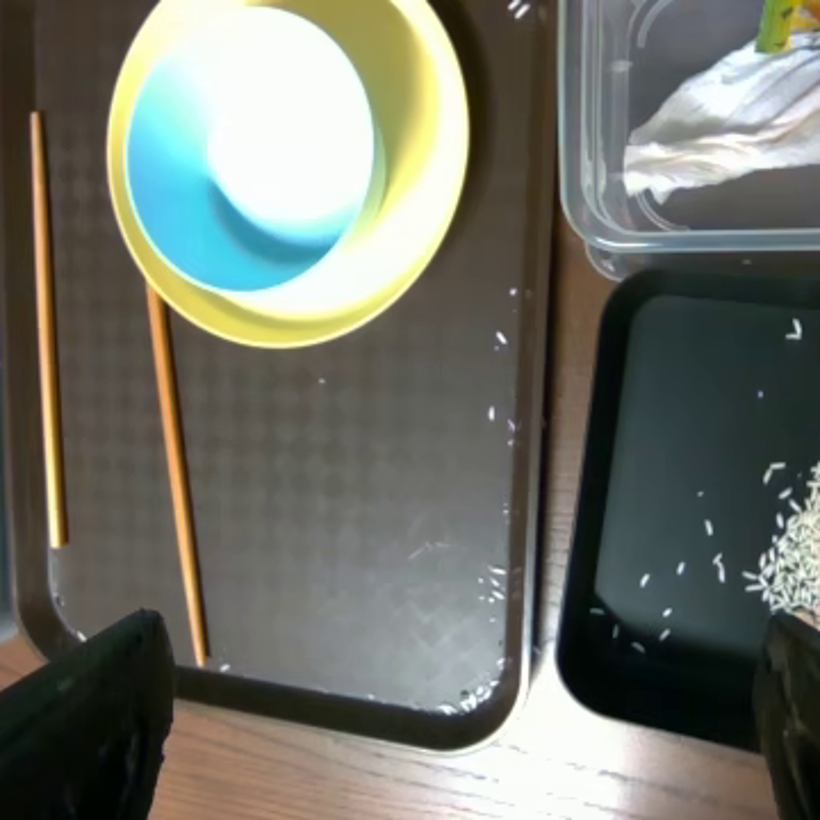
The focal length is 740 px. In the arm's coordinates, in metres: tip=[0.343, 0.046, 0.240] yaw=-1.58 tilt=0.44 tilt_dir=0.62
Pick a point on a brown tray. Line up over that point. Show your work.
Brown tray: pixel (363, 481)
Going straight down, the gripper lands at: (603, 443)
Offset right in the image ≈ -0.117 m
Offset up in the image ≈ -0.025 m
Image right, in the arm's axes = (cos(yaw), sin(yaw)) = (cos(-1.58), sin(-1.58)) = (-0.009, -1.000)
Image up, in the arm's axes = (-sin(yaw), cos(yaw)) = (1.000, -0.009)
Move = offset right × image right + offset up × image up = -0.117 × (-0.009, -1.000) + (-0.025) × (1.000, -0.009) = (-0.024, 0.117) m
Goal = tip + move = (0.343, 0.046) + (-0.024, 0.117) = (0.319, 0.163) m
Length of the move = √((-0.024)² + 0.117²) = 0.119 m
Lined up to begin with (within 0.02 m)? 0.119 ≥ 0.02, so no
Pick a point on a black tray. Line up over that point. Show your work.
Black tray: pixel (714, 390)
Going straight down, the gripper lands at: (603, 443)
Offset right in the image ≈ 0.047 m
Offset up in the image ≈ 0.024 m
Image right, in the arm's axes = (cos(yaw), sin(yaw)) = (cos(-1.58), sin(-1.58)) = (-0.009, -1.000)
Image up, in the arm's axes = (-sin(yaw), cos(yaw)) = (1.000, -0.009)
Move = offset right × image right + offset up × image up = 0.047 × (-0.009, -1.000) + 0.024 × (1.000, -0.009) = (0.024, -0.047) m
Goal = tip + move = (0.343, 0.046) + (0.024, -0.047) = (0.367, -0.001) m
Length of the move = √(0.024² + (-0.047)²) = 0.053 m
Lined up to begin with (within 0.02 m)? 0.053 ≥ 0.02, so no
